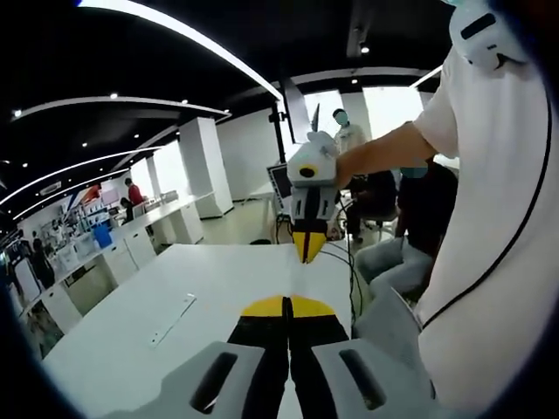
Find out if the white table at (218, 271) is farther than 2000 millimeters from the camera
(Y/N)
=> N.
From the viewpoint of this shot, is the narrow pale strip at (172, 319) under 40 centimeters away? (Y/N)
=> N.
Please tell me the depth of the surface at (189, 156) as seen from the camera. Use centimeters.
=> Approx. 414.7 centimeters.
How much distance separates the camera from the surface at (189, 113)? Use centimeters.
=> Approx. 364.0 centimeters.
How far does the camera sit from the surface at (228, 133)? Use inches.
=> Approx. 191.6 inches.
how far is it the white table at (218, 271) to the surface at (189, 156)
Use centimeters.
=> Approx. 427.9 centimeters.
